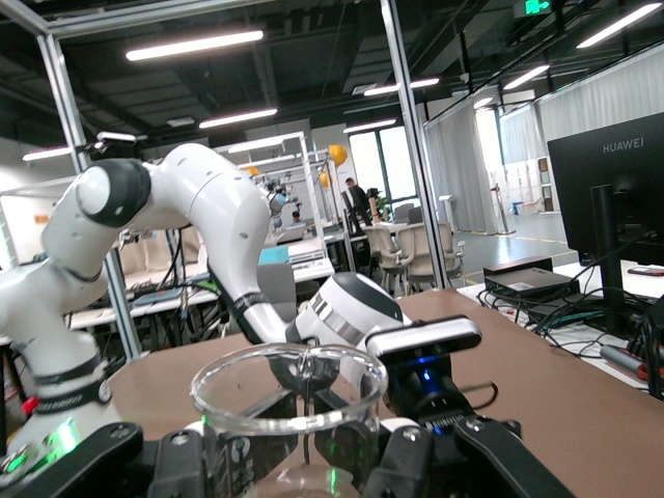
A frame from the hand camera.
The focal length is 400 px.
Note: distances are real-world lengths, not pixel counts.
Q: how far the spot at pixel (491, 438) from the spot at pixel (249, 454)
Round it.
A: ~6 centimetres
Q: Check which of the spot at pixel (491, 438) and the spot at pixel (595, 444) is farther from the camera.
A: the spot at pixel (595, 444)
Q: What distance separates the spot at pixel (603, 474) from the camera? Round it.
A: ~50 centimetres
